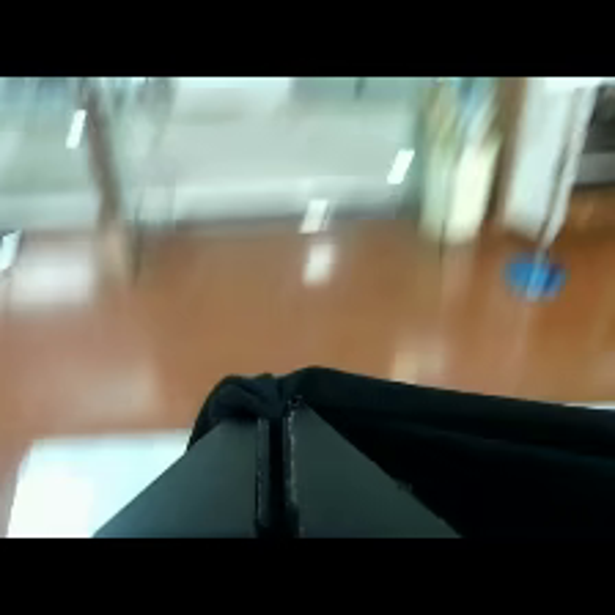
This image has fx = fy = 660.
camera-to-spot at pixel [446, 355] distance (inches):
41.1
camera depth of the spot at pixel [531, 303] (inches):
45.3
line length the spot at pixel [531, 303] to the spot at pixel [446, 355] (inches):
8.7
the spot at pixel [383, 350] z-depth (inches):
41.7
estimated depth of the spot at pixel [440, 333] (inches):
42.9
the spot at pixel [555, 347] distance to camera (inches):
41.4
